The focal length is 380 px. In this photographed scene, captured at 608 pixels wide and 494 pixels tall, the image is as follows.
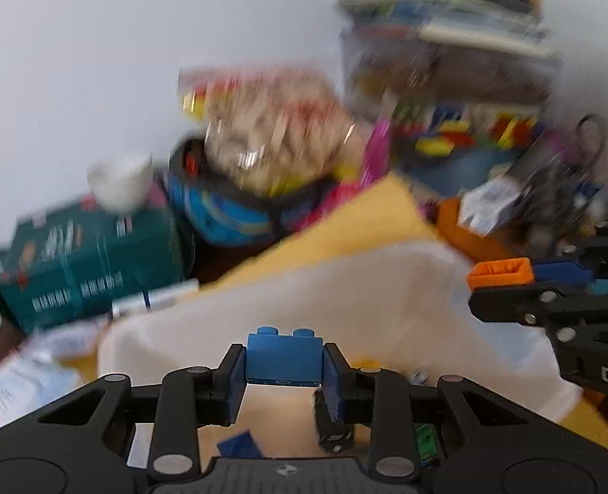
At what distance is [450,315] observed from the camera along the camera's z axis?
29.6cm

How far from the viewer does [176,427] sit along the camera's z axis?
2.71 inches

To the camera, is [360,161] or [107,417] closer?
[107,417]

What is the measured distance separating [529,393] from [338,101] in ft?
1.525

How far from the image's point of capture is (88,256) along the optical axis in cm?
41.1

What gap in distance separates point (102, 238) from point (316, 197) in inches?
11.76

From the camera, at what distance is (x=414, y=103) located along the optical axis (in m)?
0.508

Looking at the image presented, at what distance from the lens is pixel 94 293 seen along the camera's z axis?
0.431m

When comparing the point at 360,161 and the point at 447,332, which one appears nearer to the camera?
the point at 447,332

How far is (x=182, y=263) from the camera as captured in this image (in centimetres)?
48.0

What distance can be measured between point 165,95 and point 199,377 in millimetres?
556

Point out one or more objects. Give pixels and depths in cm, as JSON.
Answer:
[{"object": "blue bag", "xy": [223, 218], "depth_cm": 48.5}, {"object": "bin", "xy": [384, 284], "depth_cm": 30.7}, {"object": "white cup", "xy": [122, 183], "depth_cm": 44.4}, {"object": "dark teal box", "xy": [97, 273], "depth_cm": 42.4}]

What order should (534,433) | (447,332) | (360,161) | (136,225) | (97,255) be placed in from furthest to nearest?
(360,161) → (136,225) → (97,255) → (447,332) → (534,433)

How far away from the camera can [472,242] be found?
440 mm

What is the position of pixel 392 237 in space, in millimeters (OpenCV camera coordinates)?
(107, -12, 445)

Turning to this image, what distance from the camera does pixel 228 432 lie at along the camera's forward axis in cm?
30.4

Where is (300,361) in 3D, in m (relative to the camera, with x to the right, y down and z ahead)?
(-0.001, 0.044, 0.142)

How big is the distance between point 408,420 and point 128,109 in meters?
0.599
